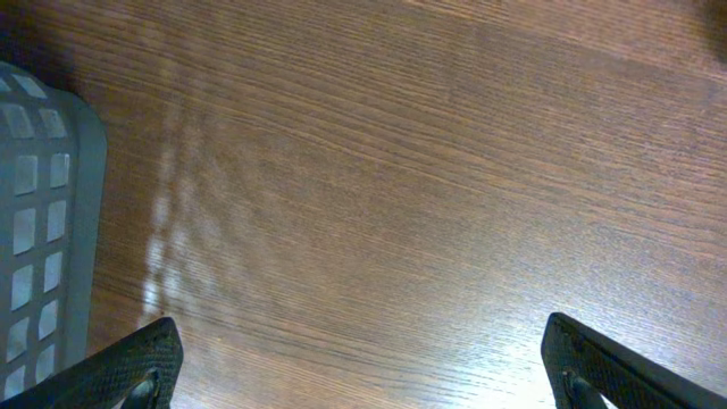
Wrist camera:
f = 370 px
**Estimate the camera's range to the surface at 92,215.**
Approximately 28.0 centimetres.

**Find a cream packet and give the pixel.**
I can't find the cream packet in this picture.

**How far does the camera sit from the surface at 214,248?**
Its depth is about 28.6 centimetres.

